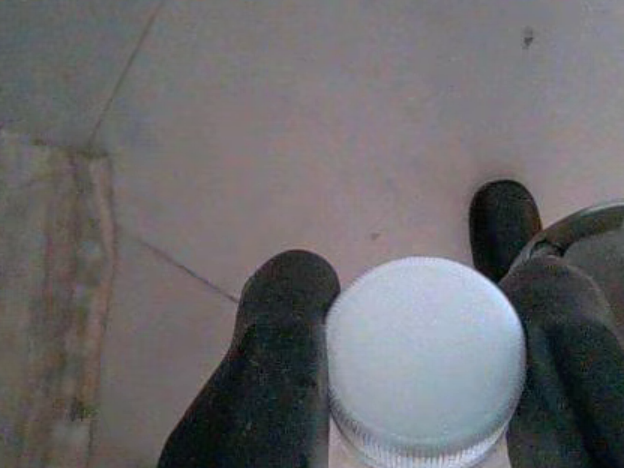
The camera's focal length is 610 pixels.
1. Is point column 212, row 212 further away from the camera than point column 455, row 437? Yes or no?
yes
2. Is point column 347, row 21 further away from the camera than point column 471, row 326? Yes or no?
yes
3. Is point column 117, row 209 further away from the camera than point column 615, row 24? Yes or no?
yes
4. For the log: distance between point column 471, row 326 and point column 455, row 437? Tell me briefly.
1.5 centimetres or so.
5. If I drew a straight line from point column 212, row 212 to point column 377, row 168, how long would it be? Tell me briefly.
Close to 18.9 centimetres.
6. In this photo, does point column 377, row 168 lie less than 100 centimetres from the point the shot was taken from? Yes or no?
yes
